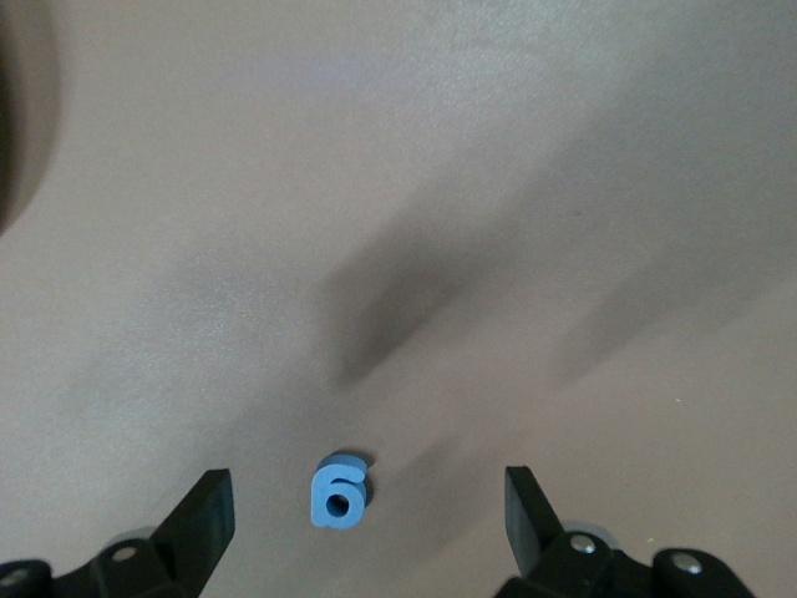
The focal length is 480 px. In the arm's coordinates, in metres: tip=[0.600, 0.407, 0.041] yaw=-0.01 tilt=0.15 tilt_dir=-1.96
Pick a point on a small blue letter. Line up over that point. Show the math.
Small blue letter: at (339, 480)
Where the gripper would land: (380, 414)
Gap right in the picture ≈ -0.019 m
Gap up in the picture ≈ -0.030 m
Picture right, in the arm's axes = (cos(yaw), sin(yaw)) = (cos(-0.01), sin(-0.01)) = (1.000, -0.010)
Picture up, in the arm's axes = (-sin(yaw), cos(yaw)) = (0.010, 1.000)
Move = gap right · picture right + gap up · picture up = -0.019 · (1.000, -0.010) + (-0.030) · (0.010, 1.000) = (-0.019, -0.030) m
Target = tip + move = (0.600, 0.407) + (-0.019, -0.030) = (0.581, 0.377) m
Distance to move = √((-0.019)² + (-0.030)²) = 0.036 m
Lined up before the move (within 0.02 m)? 0.036 ≥ 0.02, so no
